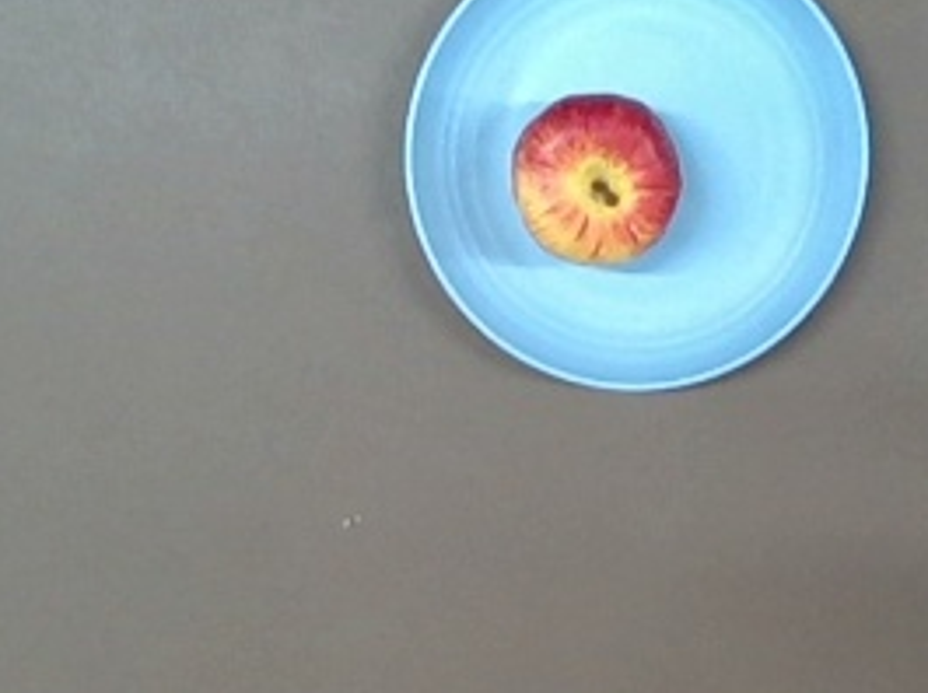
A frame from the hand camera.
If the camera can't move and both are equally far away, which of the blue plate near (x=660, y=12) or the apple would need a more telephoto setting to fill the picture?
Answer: the apple
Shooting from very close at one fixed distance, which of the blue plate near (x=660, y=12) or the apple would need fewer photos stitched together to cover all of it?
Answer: the apple
